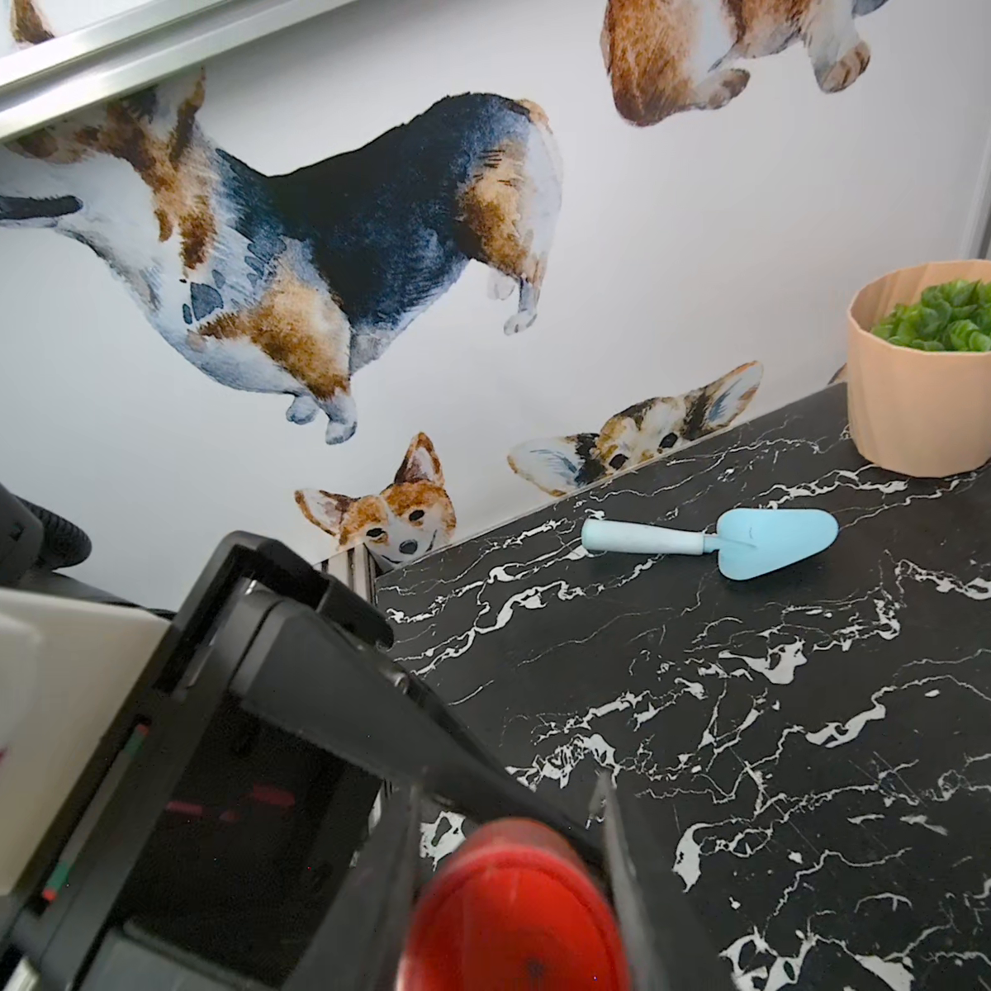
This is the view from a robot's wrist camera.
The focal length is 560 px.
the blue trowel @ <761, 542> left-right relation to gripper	Right
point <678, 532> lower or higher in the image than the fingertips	Higher
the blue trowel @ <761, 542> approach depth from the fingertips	13 inches
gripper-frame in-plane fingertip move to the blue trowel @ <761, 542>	Right by 7 inches, down by 5 inches
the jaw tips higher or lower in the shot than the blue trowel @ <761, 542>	Lower
